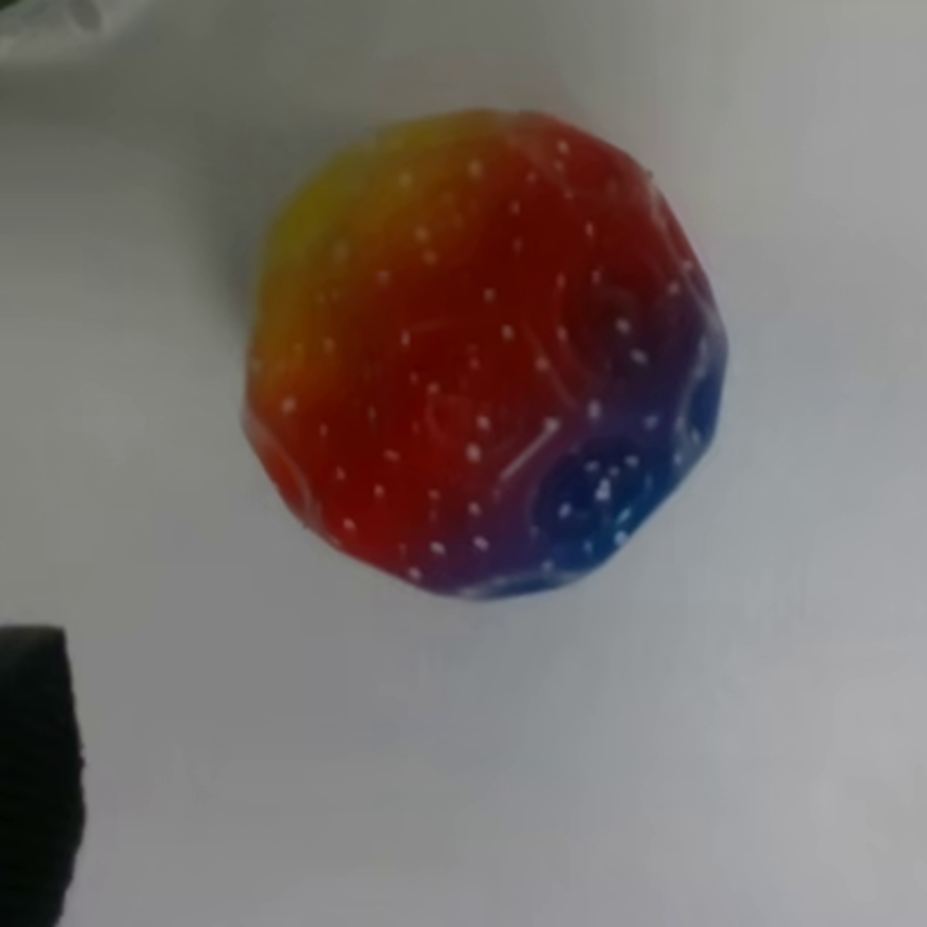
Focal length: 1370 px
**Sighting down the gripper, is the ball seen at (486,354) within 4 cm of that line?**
Yes

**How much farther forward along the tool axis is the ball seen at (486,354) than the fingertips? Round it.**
5 cm.

